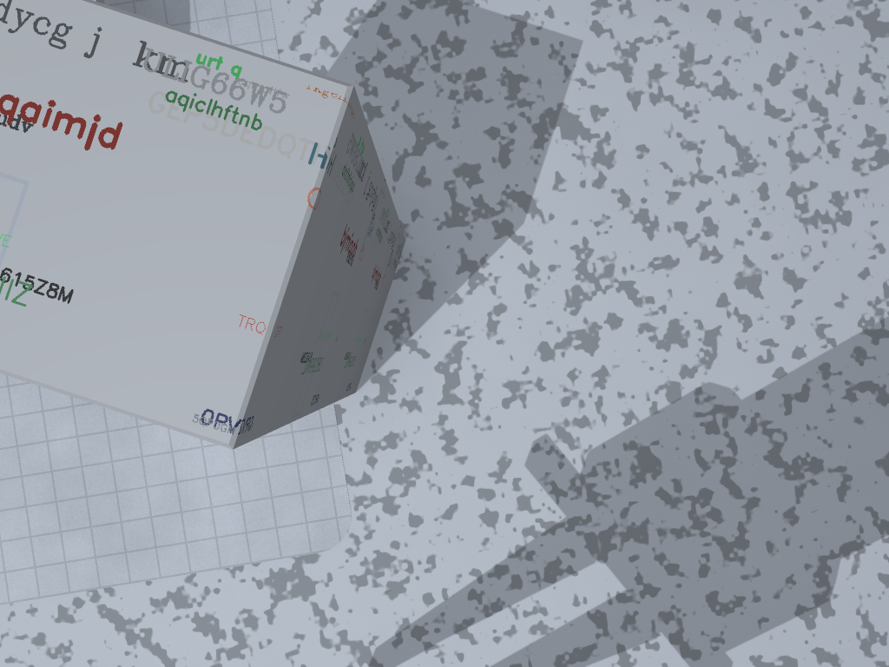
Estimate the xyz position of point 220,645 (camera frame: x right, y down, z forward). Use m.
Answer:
(-0.092, 0.128, 0.313)

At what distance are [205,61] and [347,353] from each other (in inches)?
4.94

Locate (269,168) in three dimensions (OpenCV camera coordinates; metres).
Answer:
(-0.030, -0.028, 0.131)

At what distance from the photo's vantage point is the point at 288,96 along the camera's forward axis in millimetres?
131

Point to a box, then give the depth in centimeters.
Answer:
(183, 223), 13.1 centimeters

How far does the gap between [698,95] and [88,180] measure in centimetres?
26.1

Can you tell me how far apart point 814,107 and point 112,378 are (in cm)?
30.0

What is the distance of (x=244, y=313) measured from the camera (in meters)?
0.130

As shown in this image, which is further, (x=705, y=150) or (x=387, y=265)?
(x=705, y=150)

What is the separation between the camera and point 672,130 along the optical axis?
1.044ft

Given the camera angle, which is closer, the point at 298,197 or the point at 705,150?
the point at 298,197

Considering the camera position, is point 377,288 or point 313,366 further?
point 377,288

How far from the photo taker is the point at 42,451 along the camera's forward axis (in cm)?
31.4

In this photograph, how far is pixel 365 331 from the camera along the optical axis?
0.900ft

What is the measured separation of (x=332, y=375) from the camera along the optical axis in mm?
227

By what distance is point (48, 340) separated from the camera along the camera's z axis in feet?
0.427

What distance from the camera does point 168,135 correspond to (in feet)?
0.430

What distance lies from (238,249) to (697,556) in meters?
0.253
